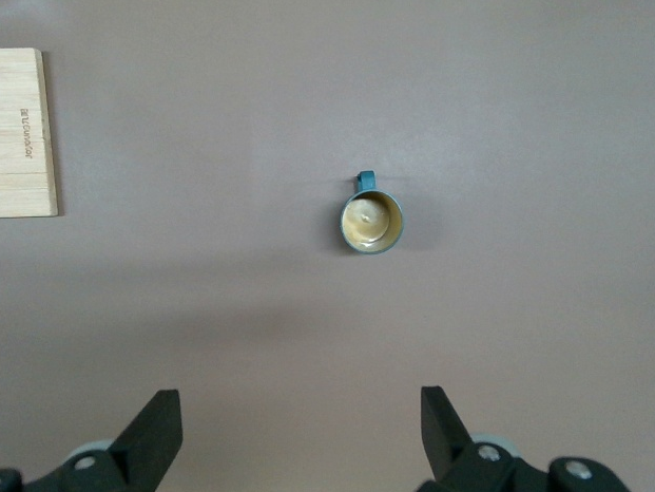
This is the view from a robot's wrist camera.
Estimate how far from the lens the point at x=631, y=299 is. [mm] No need to be exact. Answer in JSON.
Answer: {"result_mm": 623}
the depth at the point at x=331, y=261? [mm] No need to be exact. Answer in JSON.
Answer: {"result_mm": 622}
Please determine how far apart the point at x=327, y=185 and the point at x=331, y=261 are. [mm] No need to be exact. Answer in JSON.
Answer: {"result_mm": 114}
Camera-to-point at x=33, y=165 range? [mm] No need to be exact. Answer in JSON.
Answer: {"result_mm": 590}
